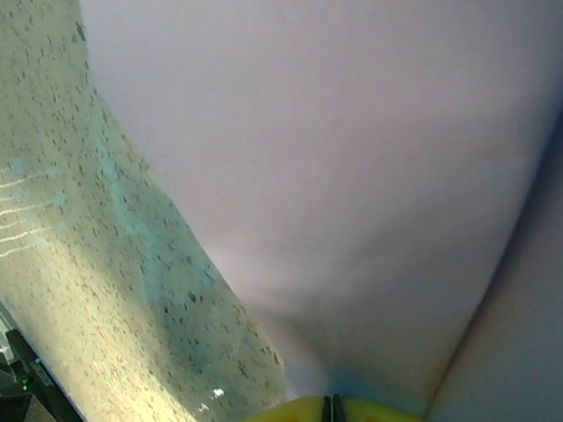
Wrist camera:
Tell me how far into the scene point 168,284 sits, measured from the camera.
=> about 5.6 in
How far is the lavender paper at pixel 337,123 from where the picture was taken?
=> about 2.8 in
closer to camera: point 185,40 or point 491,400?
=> point 491,400
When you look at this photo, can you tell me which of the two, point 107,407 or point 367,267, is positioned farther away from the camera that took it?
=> point 107,407
